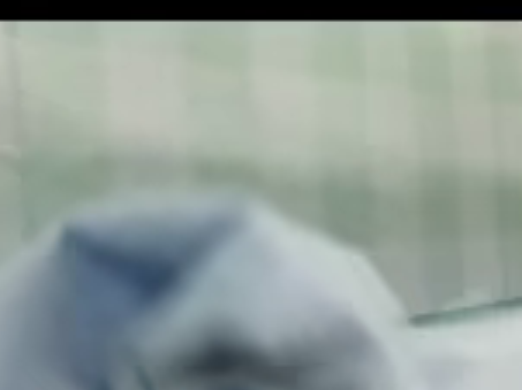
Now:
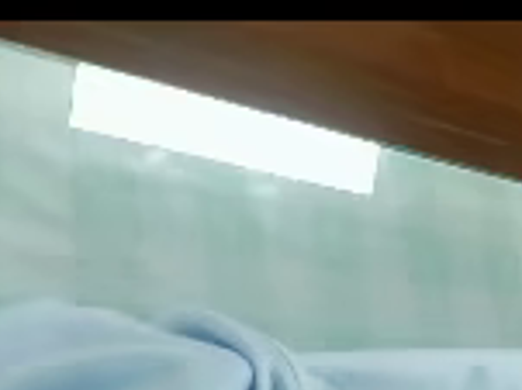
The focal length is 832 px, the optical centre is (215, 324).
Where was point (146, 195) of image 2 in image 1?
out of view
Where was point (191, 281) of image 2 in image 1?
out of view
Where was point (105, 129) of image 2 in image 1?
out of view
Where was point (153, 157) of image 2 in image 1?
out of view
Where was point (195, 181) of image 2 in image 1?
out of view
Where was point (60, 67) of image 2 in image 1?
out of view
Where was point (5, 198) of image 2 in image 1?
out of view
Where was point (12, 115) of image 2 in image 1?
out of view
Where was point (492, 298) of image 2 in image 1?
out of view
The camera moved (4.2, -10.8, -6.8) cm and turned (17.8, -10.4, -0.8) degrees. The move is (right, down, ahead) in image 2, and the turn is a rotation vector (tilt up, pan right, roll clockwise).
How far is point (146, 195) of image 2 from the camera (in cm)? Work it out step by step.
Match in image 1: out of view, so can't triangulate
Depth ≈ 45.5 cm
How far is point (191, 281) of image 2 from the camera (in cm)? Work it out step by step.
Match in image 1: out of view, so can't triangulate
Depth ≈ 45.3 cm
